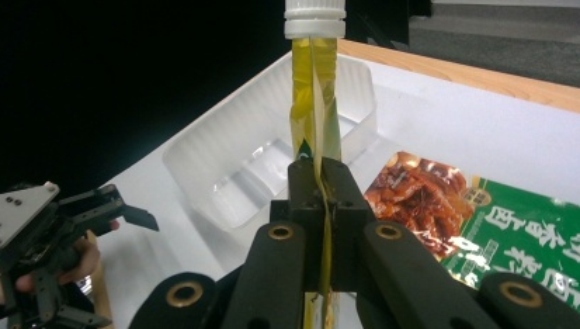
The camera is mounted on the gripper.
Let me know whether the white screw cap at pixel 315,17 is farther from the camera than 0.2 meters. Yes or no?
No.

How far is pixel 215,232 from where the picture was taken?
I'd estimate 0.373 meters.

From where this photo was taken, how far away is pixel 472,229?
That's 0.257 meters.

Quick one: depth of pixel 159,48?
That's 1.123 meters.

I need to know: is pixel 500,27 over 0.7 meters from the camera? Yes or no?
Yes.

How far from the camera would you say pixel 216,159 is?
Close to 0.408 meters.

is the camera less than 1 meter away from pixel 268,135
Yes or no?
Yes.

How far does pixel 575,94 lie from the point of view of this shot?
0.349 meters from the camera.

